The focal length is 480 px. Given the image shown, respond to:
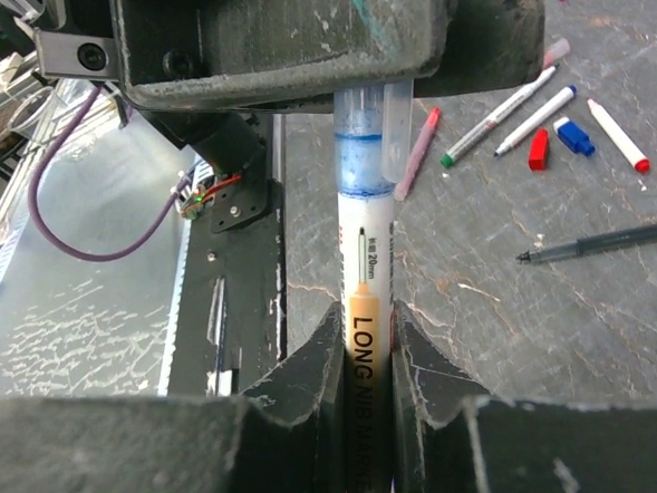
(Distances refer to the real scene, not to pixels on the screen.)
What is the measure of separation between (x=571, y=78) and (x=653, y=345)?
24.1 cm

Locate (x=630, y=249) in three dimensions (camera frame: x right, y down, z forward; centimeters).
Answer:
(19.3, 0.2, 28.9)

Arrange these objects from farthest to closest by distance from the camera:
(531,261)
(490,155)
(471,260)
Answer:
(490,155) > (471,260) > (531,261)

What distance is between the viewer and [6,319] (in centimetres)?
64.9

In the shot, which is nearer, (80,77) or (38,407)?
(38,407)

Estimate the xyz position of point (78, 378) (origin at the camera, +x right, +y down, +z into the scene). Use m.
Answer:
(-0.249, 0.133, 0.504)

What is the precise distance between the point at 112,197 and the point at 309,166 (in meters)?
0.331

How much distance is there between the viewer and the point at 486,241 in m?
0.348

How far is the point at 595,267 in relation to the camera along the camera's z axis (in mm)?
295

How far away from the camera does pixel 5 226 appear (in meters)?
0.820

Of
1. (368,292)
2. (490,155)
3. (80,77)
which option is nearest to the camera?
(368,292)

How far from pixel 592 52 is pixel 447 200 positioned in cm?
18.1

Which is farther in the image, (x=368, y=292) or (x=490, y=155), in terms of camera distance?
(x=490, y=155)

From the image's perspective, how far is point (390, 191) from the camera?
0.094m

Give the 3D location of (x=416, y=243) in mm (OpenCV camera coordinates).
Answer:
(71, -2, 381)

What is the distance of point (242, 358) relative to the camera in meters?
0.409

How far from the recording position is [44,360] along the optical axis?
551mm

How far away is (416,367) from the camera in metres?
0.091

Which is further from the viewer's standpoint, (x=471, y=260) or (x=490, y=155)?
(x=490, y=155)

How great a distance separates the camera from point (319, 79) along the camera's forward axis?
0.079m

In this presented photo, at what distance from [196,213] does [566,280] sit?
1.308 ft

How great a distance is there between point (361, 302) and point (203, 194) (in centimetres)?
47.4

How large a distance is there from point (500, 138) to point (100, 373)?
43.5cm
